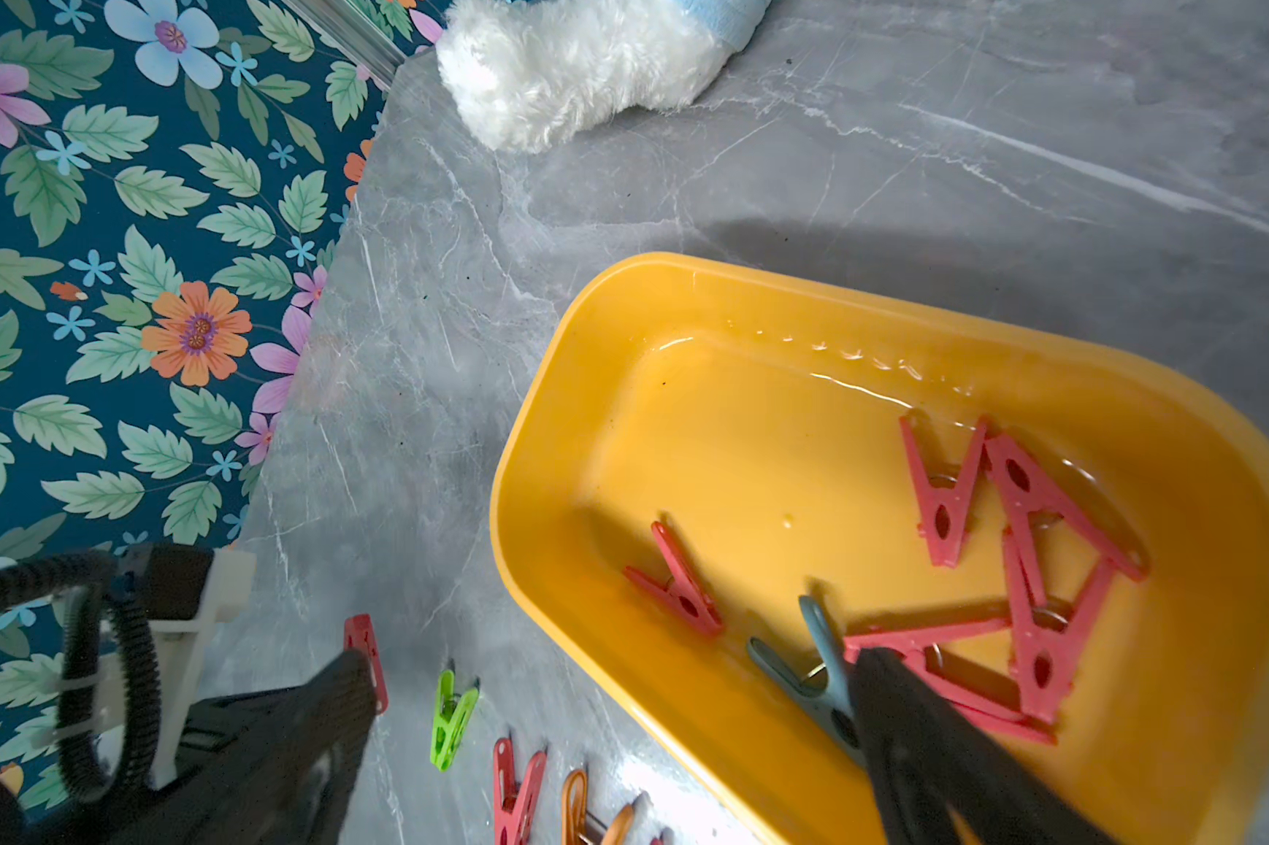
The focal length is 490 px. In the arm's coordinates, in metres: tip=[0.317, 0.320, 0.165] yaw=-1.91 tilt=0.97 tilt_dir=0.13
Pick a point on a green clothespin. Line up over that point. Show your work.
Green clothespin: at (454, 709)
Where the gripper would land: (792, 632)
Gap right in the picture ≈ -0.209 m
Gap up in the picture ≈ -0.050 m
Picture right, in the arm's axes = (cos(yaw), sin(yaw)) = (cos(-1.91), sin(-1.91)) = (-0.333, -0.943)
Picture up, in the arm's axes = (-sin(yaw), cos(yaw)) = (0.943, -0.333)
Move = gap right × picture right + gap up × picture up = -0.209 × (-0.333, -0.943) + (-0.050) × (0.943, -0.333) = (0.022, 0.214) m
New position = tip + move = (0.317, 0.320) + (0.022, 0.214) = (0.339, 0.534) m
Distance to move = √(0.022² + 0.214²) = 0.215 m
Lined up already (within 0.02 m)? 0.215 ≥ 0.02, so no
